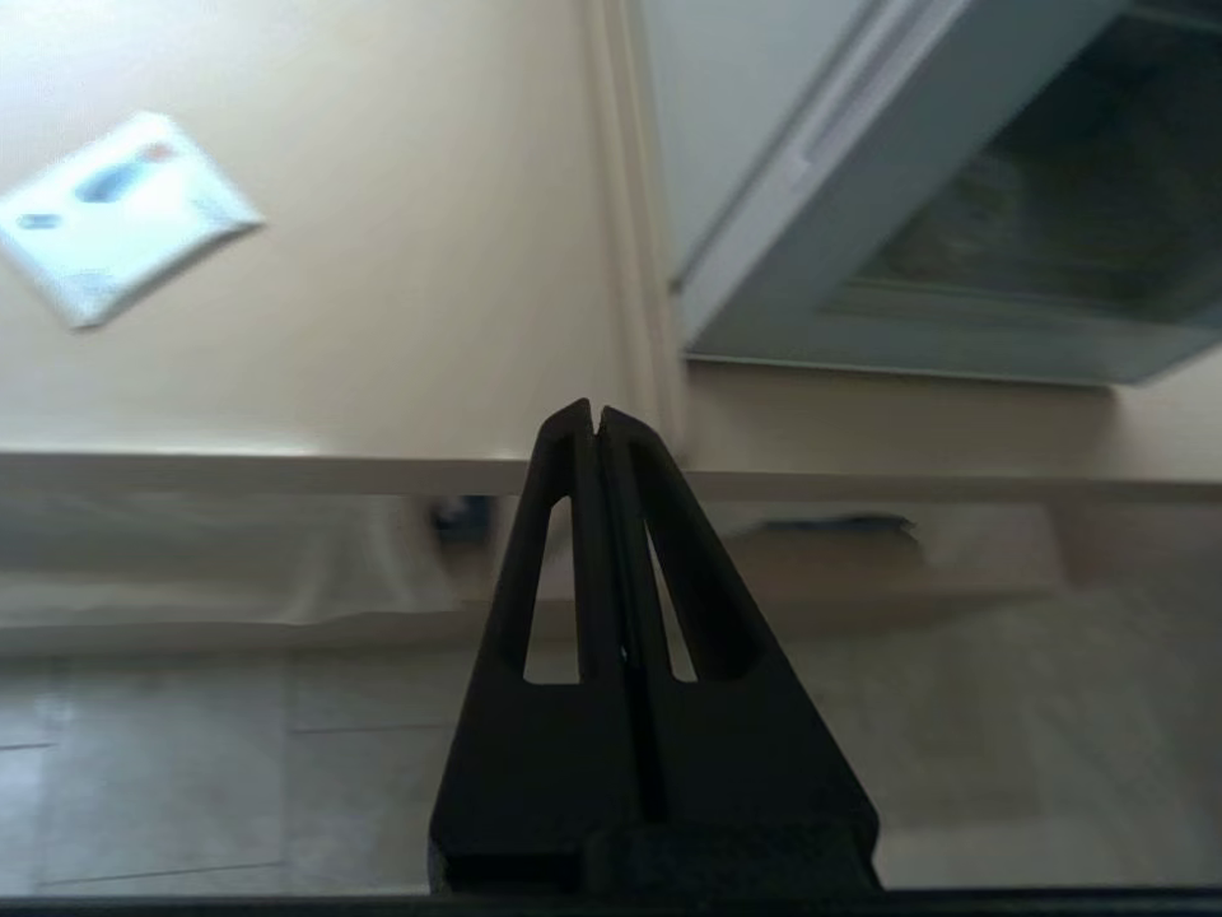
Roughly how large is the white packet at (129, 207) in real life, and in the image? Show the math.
True span ≈ 12.5 cm
Edge pixels: (27, 272), (208, 158)
Span in pixels = sqrt((208 - 27)^2 + (272 - 158)^2) = 214 px
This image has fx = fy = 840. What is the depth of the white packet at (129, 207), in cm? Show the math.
Distance = focal length * true span / span in pixels = 840 * 12.5 / 214 = 49.1 cm
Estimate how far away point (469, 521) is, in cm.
95.2
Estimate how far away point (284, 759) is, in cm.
123.6
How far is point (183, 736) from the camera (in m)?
1.215
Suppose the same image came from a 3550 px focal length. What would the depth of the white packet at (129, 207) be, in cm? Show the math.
Distance = focal length * true span / span in pixels = 3550 * 12.5 / 214 = 207.4 cm
